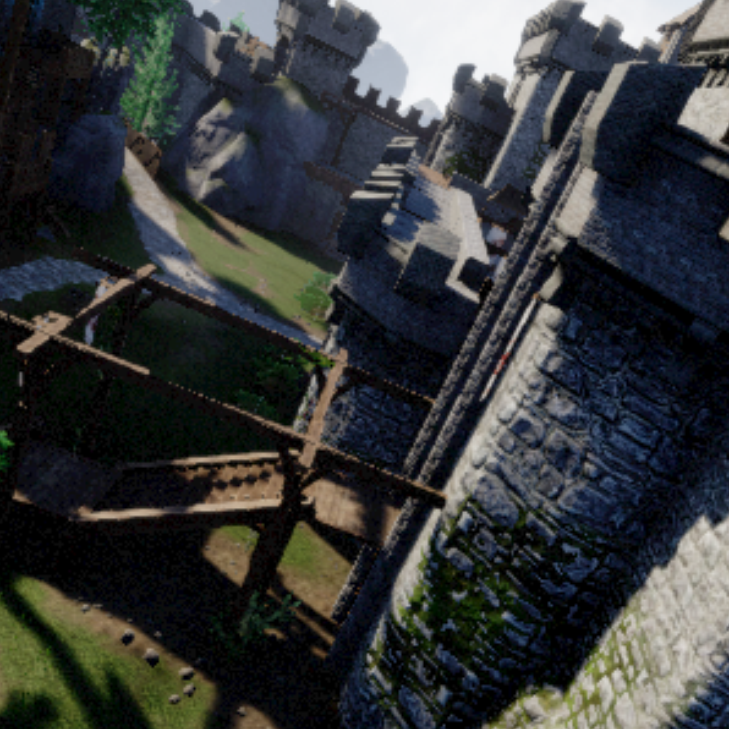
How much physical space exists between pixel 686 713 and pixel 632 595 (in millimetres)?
3184

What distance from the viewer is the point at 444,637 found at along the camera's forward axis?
1757 centimetres

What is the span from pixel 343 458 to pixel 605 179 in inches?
323

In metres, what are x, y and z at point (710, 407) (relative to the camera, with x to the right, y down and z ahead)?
(6.59, 0.83, 14.26)

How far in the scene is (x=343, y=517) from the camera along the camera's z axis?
2103 cm

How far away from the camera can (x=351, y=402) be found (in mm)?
28287

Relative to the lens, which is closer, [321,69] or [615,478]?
[615,478]

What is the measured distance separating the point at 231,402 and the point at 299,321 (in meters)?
14.5

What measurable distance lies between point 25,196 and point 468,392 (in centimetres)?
2605

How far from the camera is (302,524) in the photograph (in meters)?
29.3

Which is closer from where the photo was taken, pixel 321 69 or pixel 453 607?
pixel 453 607

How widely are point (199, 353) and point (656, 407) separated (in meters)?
27.9

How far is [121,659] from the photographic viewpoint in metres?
18.8

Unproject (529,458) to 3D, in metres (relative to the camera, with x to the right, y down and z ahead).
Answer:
(3.54, 2.04, 16.23)

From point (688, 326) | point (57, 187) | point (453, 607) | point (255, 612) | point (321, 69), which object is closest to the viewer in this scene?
point (688, 326)

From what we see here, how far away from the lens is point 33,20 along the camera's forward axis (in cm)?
4634

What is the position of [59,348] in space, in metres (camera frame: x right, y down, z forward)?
(-6.48, -0.21, 17.90)

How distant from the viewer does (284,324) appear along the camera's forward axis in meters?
48.6

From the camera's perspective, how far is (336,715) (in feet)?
66.1

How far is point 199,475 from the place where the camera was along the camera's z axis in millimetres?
22882

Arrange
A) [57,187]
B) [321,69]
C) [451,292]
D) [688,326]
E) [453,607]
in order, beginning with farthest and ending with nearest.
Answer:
[321,69]
[57,187]
[451,292]
[453,607]
[688,326]

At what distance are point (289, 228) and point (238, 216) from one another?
496 cm

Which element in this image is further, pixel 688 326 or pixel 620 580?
pixel 620 580
